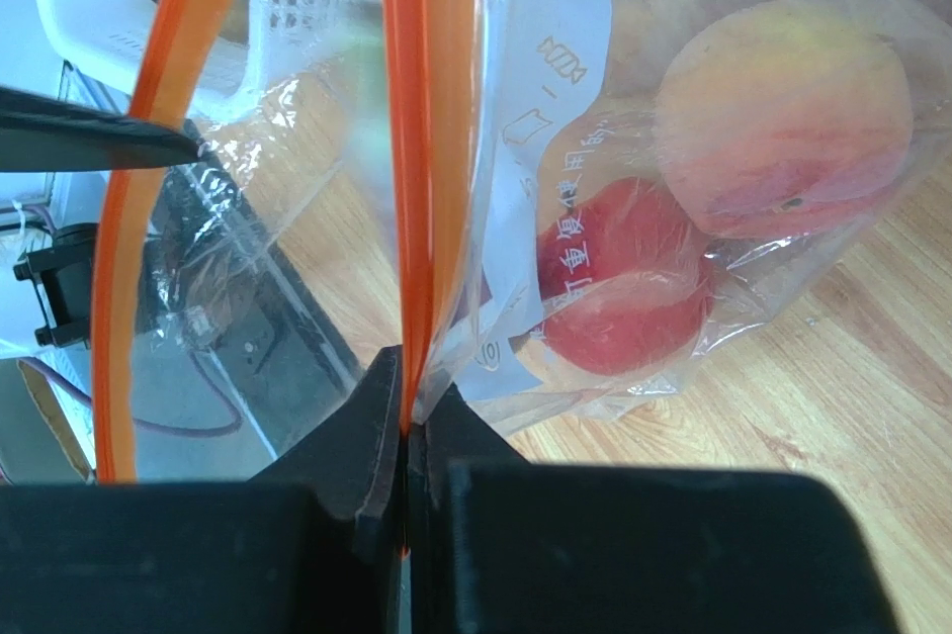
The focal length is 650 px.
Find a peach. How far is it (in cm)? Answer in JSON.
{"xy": [785, 113], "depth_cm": 23.8}
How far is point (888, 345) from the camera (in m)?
0.25
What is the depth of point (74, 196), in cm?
74.5
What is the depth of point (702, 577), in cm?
3.1
